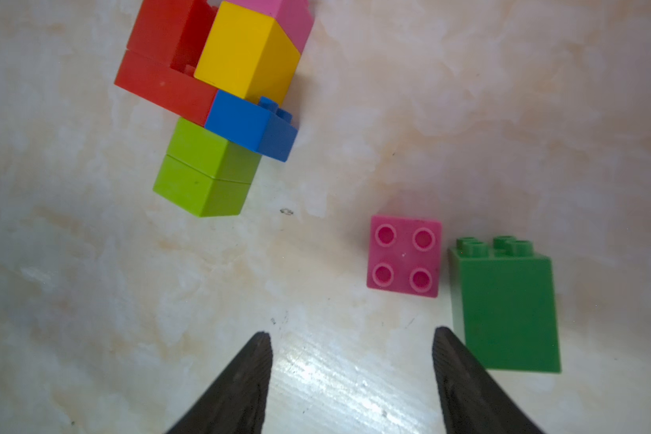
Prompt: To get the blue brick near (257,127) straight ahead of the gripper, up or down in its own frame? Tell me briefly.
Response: Move up.

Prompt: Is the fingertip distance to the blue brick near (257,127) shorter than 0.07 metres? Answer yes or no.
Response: no

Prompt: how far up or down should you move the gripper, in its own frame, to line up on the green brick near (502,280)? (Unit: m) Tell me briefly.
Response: It's 0.016 metres up.

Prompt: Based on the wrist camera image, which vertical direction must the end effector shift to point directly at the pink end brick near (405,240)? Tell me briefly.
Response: The answer is up.

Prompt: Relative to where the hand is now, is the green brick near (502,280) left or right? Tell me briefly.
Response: That's right.

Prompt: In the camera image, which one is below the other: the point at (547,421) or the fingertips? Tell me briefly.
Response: In the camera image, the point at (547,421) is below the fingertips.

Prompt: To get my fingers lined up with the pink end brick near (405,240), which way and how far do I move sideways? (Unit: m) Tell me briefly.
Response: 0.023 metres to the right, roughly.

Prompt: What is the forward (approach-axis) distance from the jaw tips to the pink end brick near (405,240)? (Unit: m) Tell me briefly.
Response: It's 0.035 metres.

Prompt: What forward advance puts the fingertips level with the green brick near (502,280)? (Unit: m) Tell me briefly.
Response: It's 0.014 metres.

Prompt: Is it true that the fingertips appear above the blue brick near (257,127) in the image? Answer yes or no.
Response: No.

